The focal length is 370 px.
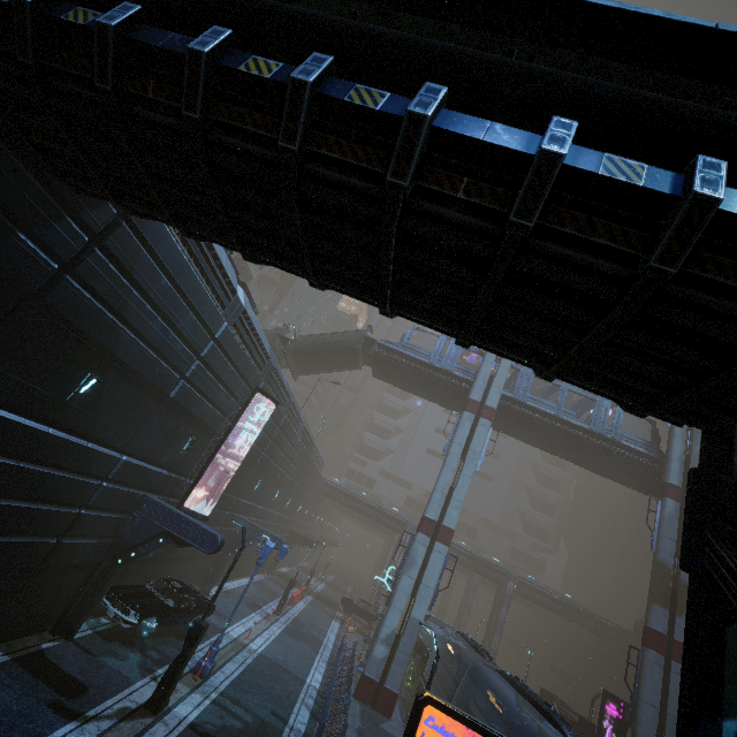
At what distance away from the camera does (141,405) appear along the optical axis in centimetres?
1257

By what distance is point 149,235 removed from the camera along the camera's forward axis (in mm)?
9977

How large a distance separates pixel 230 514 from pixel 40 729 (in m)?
14.7

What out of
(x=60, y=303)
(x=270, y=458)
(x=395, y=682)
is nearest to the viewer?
(x=60, y=303)

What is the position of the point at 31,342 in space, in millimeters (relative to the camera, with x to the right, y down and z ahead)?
(-7770, -598, 8500)

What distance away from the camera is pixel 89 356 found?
1001 centimetres

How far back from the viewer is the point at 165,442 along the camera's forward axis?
1462cm

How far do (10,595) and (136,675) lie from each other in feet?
16.3

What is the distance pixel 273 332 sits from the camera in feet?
104

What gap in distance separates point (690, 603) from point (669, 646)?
24.9 m

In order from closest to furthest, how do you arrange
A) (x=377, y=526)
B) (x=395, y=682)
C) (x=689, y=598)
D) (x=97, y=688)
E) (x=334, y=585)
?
(x=689, y=598), (x=97, y=688), (x=395, y=682), (x=334, y=585), (x=377, y=526)

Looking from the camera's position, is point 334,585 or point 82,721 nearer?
point 82,721

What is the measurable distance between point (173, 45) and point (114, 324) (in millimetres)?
7813

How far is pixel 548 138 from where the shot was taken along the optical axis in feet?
11.3

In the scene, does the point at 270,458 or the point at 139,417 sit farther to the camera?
the point at 270,458

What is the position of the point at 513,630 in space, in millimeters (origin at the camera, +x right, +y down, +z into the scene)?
(26742, 48477, 68188)

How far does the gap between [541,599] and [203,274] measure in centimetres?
5192

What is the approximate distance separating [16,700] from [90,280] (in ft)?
35.3

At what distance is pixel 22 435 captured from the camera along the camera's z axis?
895 cm

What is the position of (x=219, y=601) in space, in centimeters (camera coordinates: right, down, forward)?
(-961, 1503, 2375)

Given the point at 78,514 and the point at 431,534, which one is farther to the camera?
the point at 431,534

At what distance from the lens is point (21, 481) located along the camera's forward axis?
940 centimetres

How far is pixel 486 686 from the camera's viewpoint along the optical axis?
15.8 m
